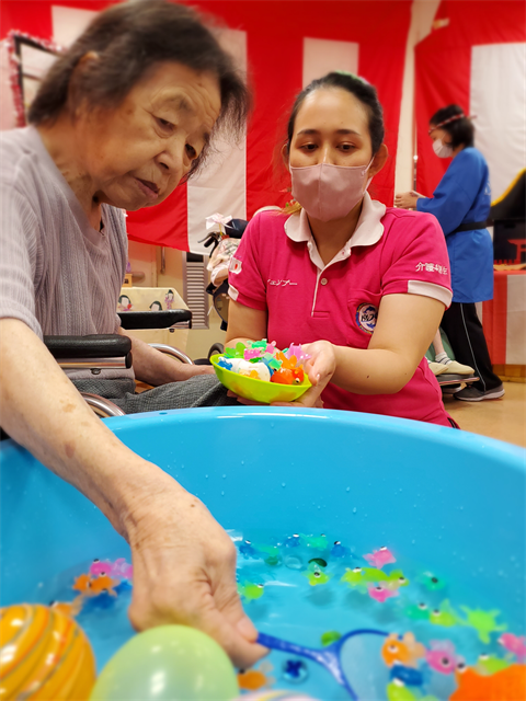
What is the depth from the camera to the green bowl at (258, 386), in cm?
84.1
